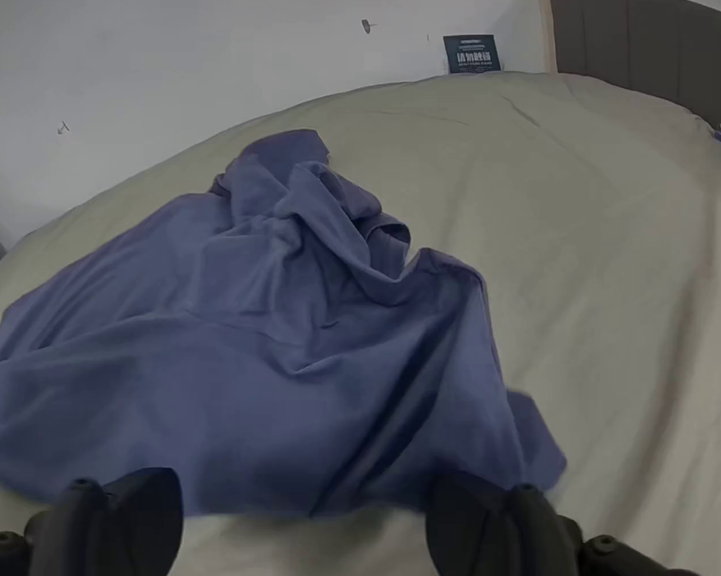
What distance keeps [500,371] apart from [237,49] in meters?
0.98

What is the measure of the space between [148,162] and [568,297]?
1.11m

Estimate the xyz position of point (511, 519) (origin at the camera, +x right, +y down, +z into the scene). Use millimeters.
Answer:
(47, 63, 72)

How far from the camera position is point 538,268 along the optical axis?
0.663ft

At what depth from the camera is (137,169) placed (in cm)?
84.2

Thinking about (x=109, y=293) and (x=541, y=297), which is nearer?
(x=541, y=297)

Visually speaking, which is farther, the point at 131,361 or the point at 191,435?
the point at 131,361

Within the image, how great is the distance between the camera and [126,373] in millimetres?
202

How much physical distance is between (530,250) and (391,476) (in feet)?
0.58

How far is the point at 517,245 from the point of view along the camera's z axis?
0.725 ft

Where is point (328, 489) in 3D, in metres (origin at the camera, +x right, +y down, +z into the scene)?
(-0.013, 0.101, 0.142)

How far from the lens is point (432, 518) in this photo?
0.353ft

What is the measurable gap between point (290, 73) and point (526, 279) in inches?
35.26

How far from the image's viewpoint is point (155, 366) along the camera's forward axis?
0.665ft

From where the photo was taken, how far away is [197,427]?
16.8cm

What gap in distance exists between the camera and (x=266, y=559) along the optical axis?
10.2 centimetres
